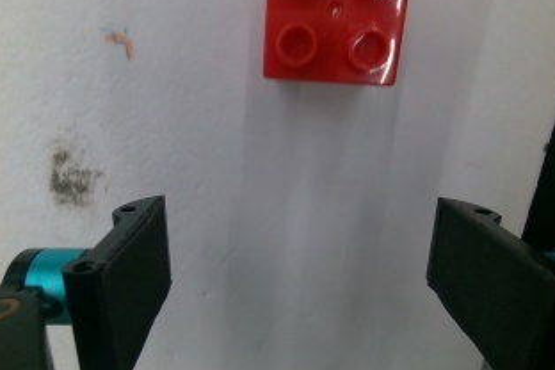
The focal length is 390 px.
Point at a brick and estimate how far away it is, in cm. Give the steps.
Pixel: (335, 34)
Endpoints: (265, 37), (401, 37)
Size in pixels = 401 - 265 = 136 px
Physical size ≈ 3.1 cm
Depth = focal length * physical size / size in pixels = 390 * 3.1 / 136 = 8.9 cm
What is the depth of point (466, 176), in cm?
13.5
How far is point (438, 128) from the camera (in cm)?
13.2
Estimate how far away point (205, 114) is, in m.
0.139
